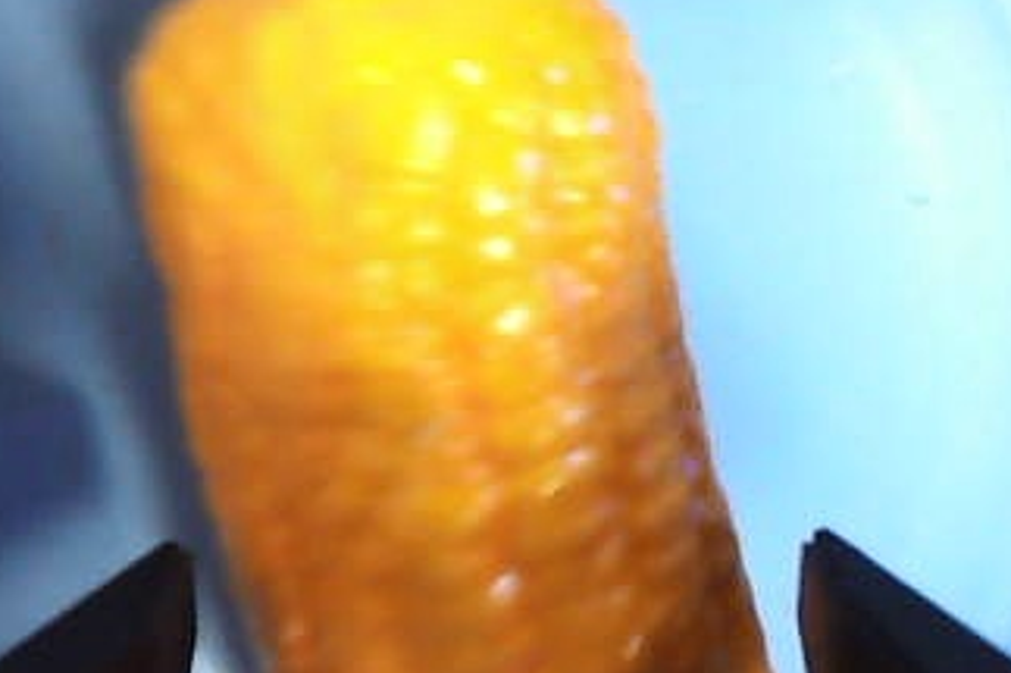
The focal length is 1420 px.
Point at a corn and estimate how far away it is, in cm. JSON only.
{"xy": [452, 486], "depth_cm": 12.8}
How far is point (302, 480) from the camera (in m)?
0.13
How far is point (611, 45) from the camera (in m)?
0.14
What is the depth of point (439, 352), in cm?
12.8
